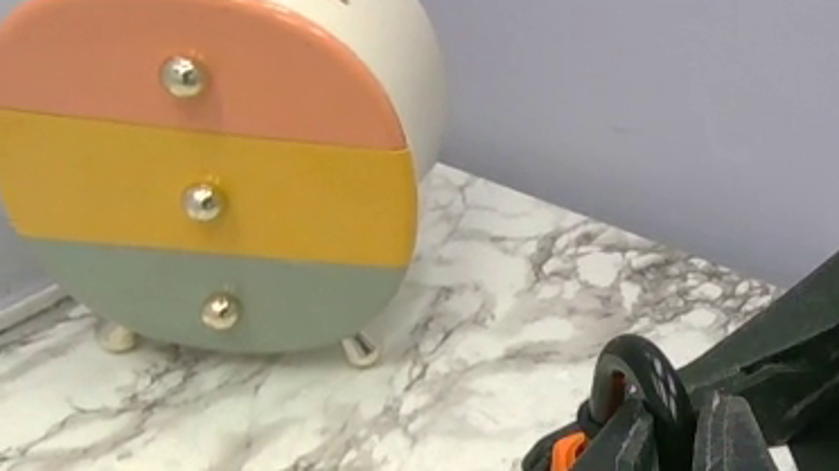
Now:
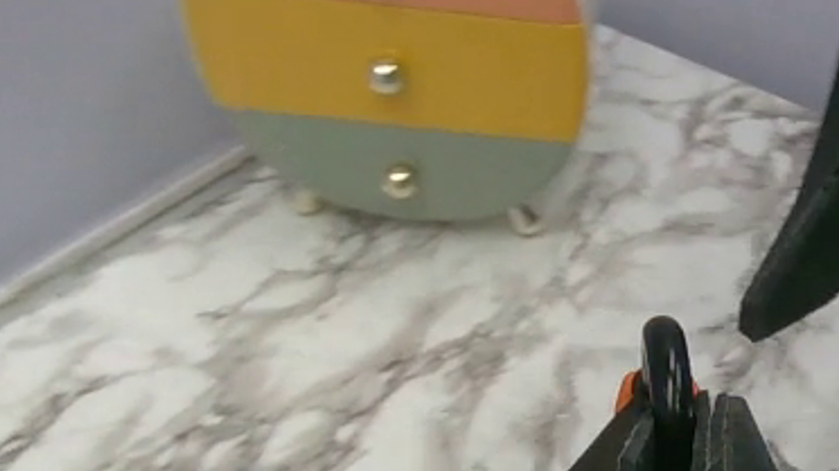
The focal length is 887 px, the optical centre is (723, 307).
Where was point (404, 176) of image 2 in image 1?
[225, 306]
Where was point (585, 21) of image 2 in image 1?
[413, 148]
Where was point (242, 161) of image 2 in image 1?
[55, 301]
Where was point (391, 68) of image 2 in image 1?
[208, 194]
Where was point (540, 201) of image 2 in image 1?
[376, 332]
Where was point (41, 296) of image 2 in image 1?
out of view
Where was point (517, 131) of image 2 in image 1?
[344, 257]
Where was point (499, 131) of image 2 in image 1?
[325, 258]
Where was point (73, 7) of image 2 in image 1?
out of view
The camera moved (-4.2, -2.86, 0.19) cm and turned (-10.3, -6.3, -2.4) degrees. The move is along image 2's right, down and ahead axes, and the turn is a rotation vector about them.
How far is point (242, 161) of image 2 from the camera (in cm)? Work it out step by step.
Same point in image 1: (55, 301)
Lens distortion: too large to triangulate
Estimated depth ≈ 63.6 cm
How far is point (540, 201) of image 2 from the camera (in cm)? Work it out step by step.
Same point in image 1: (376, 332)
Lens distortion: small
With the camera's turn undone = (376, 332) rotated by (10.3, 6.3, 2.4) degrees = (484, 161)
Shift in x = 484 - 540 = -56 px
Pixels from centre = 484 - 723 = -239 px
Depth = (focal length * move right - pixels from centre * move ahead) / shift = (887 * (-4.2) - (-239) * 0.19) / (-56) = (-3725.4 - (-45.41)) / (-56) = -3679.99 / (-56) = 65.7 cm
